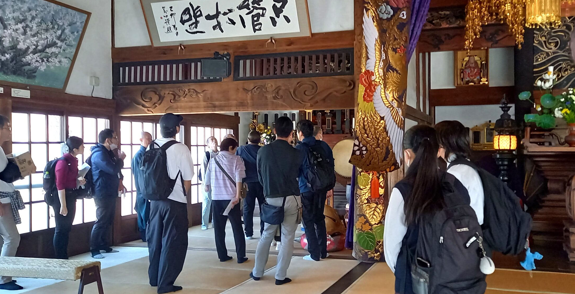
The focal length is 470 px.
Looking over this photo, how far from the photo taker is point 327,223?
551 centimetres

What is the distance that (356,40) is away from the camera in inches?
187

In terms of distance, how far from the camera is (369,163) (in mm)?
4587

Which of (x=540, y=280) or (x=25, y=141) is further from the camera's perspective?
(x=25, y=141)

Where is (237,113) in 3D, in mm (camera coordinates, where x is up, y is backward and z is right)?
(612, -8634, -918)

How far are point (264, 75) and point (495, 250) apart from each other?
3637 millimetres

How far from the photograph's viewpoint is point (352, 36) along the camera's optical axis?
493cm

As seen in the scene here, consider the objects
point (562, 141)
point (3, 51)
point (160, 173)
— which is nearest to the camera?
point (160, 173)

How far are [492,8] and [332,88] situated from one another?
81.1 inches

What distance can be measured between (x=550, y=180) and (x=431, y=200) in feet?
17.0

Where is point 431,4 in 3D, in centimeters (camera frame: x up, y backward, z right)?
(177, -576, 178)

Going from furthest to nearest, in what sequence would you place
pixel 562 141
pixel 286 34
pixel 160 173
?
pixel 562 141 → pixel 286 34 → pixel 160 173

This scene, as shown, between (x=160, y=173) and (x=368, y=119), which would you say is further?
(x=368, y=119)

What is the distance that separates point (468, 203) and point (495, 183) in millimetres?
398

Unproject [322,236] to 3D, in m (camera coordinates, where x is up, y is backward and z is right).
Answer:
(-0.94, -4.92, 0.37)

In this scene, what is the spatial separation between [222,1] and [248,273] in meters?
2.93

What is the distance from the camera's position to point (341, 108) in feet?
16.8

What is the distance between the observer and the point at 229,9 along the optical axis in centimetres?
524

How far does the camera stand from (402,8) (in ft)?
15.3

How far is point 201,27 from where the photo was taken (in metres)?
5.42

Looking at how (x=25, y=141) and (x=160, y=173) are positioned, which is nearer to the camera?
(x=160, y=173)

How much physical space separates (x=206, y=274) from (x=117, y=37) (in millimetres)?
3232

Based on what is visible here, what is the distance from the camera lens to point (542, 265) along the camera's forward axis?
4.67m
